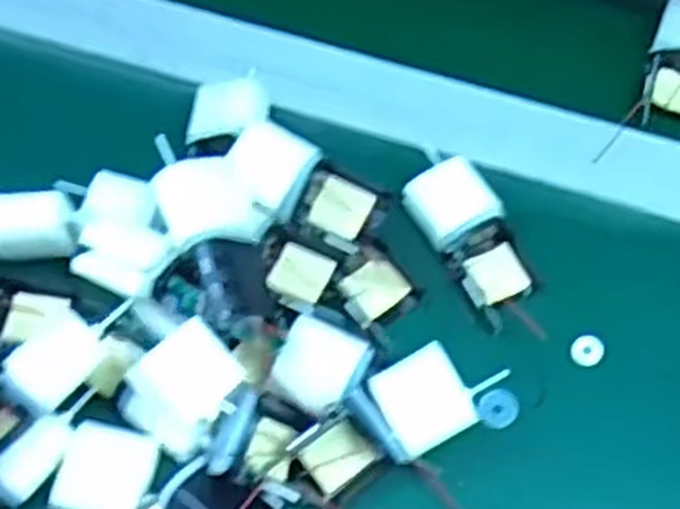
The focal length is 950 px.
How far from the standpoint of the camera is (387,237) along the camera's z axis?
0.465m

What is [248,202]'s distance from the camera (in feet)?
1.412

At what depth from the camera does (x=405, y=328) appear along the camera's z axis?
445 millimetres

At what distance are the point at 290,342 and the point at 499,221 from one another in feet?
0.411

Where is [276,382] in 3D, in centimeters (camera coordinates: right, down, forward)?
(-2.7, 5.5, 41.0)

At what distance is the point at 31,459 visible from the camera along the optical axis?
394 millimetres

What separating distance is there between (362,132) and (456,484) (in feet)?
0.601

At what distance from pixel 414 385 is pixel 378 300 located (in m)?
0.066

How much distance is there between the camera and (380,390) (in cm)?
39.0

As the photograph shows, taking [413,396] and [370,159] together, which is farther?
[370,159]

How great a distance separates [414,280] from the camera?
45.6cm

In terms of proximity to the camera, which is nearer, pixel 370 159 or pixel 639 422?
pixel 639 422

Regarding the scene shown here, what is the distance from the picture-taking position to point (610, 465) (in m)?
0.422

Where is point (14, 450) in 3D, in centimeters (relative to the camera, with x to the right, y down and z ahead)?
(-13.3, 8.0, 39.1)

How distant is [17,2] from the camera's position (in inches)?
20.77

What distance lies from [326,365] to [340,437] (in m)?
0.031

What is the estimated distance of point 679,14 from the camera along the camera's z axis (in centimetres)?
54.2

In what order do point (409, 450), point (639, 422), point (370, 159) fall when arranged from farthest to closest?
point (370, 159), point (639, 422), point (409, 450)

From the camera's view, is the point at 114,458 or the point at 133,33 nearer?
the point at 114,458

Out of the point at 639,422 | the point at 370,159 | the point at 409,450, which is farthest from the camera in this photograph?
the point at 370,159

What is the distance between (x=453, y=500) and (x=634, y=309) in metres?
0.137

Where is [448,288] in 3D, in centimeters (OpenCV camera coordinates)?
(5.2, 1.6, 45.3)

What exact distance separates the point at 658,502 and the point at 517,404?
73mm
